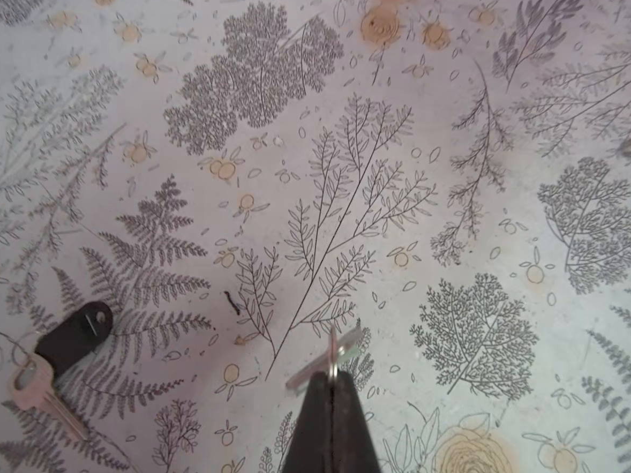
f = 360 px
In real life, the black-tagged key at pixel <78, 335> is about four centimetres long.
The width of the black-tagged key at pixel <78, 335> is two centimetres.
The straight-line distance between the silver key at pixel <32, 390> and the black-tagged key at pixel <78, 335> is three centimetres.
